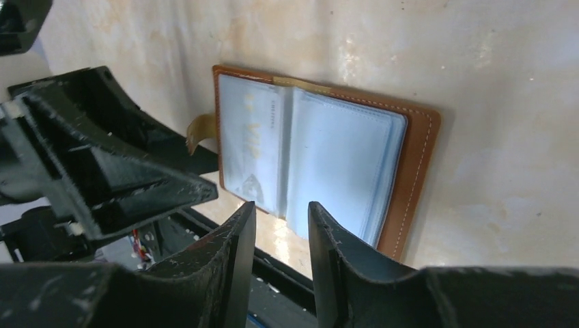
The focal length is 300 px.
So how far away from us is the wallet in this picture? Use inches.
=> 7
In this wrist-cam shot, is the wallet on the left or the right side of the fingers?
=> right
